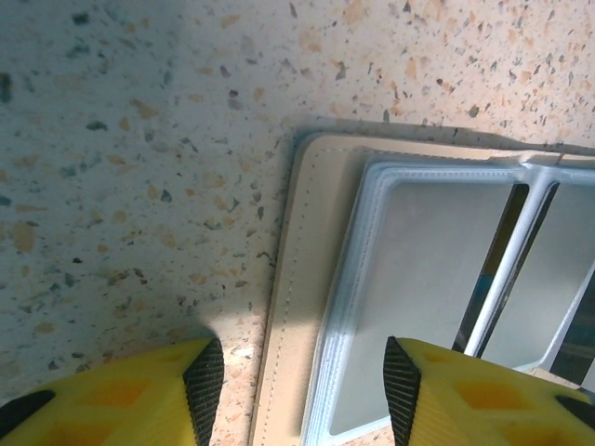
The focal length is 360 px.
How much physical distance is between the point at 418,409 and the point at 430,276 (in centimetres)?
4.7

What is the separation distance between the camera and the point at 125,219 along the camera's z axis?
6.9 centimetres

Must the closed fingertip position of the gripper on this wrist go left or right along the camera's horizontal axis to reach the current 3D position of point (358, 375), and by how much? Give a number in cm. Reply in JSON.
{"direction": "right", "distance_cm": 1.8}

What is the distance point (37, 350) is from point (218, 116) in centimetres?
5.9

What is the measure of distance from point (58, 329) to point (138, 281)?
0.058ft

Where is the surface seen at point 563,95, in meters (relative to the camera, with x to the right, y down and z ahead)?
(0.086, -0.041, 0.116)

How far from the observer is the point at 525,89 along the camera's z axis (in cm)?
10.6

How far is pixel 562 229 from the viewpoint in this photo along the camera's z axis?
0.447ft

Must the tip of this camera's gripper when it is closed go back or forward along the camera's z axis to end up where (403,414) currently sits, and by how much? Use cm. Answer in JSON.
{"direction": "back", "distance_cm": 1.7}

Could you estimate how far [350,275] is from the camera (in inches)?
3.69

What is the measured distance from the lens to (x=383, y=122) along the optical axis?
0.286ft

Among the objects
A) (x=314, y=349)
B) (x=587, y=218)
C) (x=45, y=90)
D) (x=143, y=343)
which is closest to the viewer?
(x=45, y=90)

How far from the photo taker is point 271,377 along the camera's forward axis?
0.347 feet

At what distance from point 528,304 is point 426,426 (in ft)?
0.368

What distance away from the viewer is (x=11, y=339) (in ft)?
0.224

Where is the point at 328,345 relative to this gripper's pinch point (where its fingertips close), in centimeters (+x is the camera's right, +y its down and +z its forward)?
(0.7, 0.0, 0.8)

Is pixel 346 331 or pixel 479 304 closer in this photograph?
pixel 346 331

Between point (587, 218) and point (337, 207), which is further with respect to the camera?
point (587, 218)

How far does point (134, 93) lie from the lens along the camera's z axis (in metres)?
0.061

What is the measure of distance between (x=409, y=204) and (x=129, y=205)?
0.212ft

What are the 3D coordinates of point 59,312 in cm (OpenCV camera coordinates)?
(-4.7, 1.8, 7.0)

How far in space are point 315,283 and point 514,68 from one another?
82 mm

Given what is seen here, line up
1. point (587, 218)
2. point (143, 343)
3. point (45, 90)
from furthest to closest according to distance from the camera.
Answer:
point (587, 218), point (143, 343), point (45, 90)

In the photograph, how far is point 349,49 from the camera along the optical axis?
0.076 m

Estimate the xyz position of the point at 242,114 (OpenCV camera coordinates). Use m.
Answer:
(-0.011, -0.021, 0.071)

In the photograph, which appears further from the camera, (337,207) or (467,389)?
(337,207)

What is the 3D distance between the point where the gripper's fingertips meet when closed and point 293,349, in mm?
13
